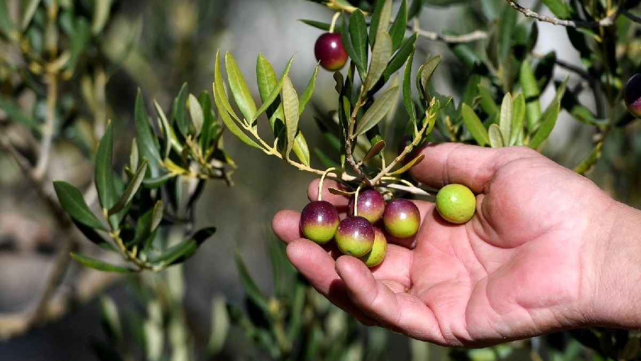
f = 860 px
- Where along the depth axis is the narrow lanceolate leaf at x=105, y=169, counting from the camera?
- 43.8cm.
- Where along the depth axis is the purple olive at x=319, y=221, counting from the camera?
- 42.7cm.
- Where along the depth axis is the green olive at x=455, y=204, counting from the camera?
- 45.5cm.
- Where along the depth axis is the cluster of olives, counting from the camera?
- 42.0cm.
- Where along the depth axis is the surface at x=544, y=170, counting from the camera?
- 43.7cm.
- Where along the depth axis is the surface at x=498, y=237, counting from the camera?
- 45.8cm.
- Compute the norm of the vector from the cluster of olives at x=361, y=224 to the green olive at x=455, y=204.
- 6.3cm.
